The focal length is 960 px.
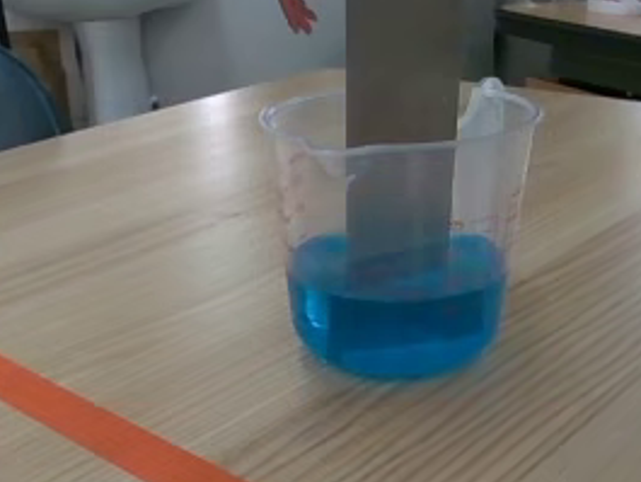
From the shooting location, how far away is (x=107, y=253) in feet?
1.53

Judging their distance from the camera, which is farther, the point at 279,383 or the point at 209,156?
the point at 209,156

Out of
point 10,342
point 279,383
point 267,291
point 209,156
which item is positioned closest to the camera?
point 279,383

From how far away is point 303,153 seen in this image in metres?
0.30

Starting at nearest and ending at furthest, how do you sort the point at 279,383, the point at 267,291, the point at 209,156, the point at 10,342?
the point at 279,383 → the point at 10,342 → the point at 267,291 → the point at 209,156

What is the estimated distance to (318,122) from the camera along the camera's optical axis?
365 mm

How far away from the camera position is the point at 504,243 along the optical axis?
33.1cm

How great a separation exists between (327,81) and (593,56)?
0.28m

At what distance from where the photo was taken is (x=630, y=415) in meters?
0.31

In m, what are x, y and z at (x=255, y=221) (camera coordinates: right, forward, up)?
(-0.035, 0.506, 0.009)

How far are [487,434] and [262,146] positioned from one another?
38.7 centimetres

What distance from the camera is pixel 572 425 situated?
0.30 m

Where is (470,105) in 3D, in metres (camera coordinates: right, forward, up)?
(0.055, 0.370, 0.049)

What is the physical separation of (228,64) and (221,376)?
8.682 feet

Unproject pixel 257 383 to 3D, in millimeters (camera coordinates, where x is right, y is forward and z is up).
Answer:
(-22, 335, -51)

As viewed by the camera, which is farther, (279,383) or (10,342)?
(10,342)

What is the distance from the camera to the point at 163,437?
0.988ft

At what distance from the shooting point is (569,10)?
1.07m

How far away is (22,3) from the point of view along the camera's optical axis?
236.6 centimetres

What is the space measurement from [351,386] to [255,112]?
45.2 cm

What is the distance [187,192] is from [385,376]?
0.862 ft

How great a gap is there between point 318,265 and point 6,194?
312 millimetres
